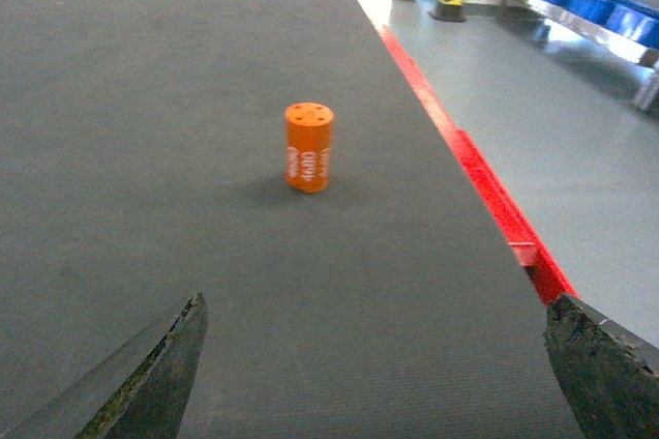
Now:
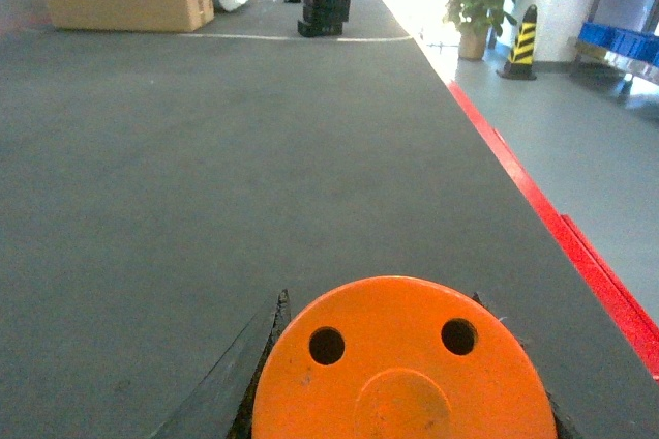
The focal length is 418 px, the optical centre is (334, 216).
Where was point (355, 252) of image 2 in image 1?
[277, 160]
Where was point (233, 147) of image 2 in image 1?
[156, 71]
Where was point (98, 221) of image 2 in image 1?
[19, 138]
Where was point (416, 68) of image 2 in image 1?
[341, 0]
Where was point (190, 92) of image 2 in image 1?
[105, 16]
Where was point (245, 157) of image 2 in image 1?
[170, 81]
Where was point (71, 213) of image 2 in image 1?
out of view
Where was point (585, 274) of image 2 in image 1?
[472, 175]
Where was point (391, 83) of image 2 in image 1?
[316, 13]
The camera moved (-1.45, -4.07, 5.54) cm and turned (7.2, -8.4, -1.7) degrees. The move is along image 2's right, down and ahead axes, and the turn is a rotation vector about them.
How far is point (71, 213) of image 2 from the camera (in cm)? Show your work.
Match in image 1: out of view, so can't triangulate
Depth ≈ 48.2 cm
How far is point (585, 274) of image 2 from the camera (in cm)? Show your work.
Match in image 1: (472, 175)
Lens distortion: small
With the camera's turn undone = (472, 175) rotated by (-7.2, 8.4, 1.7) degrees = (544, 232)
Parallax in y = 232 - 274 = -42 px
Pixels from centre = 232 - 216 = 16 px
Depth = (focal length × move down - pixels from centre × move ahead) / parallax = (418 × (-4.07) - 16 × 5.54) / (-42) = (-1701.26 - 88.64) / (-42) = -1789.9 / (-42) = 42.6 cm
